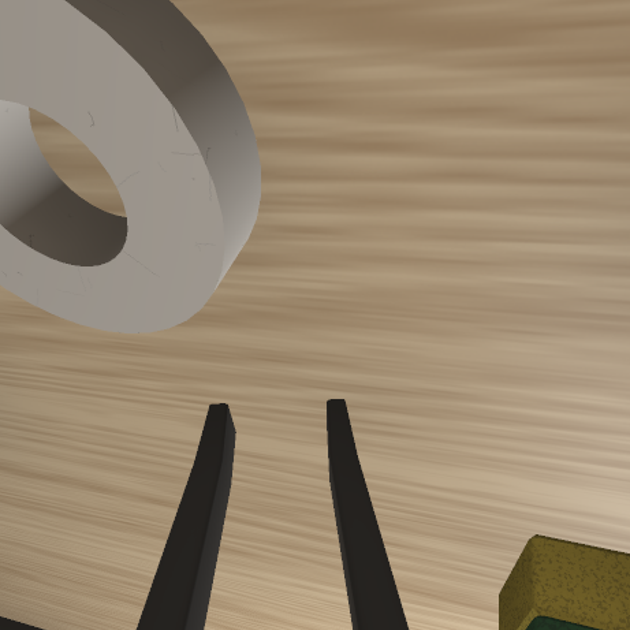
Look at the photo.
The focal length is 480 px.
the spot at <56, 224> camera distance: 0.104 m
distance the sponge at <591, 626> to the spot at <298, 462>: 0.099 m
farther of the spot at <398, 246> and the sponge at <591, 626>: The sponge at <591, 626>
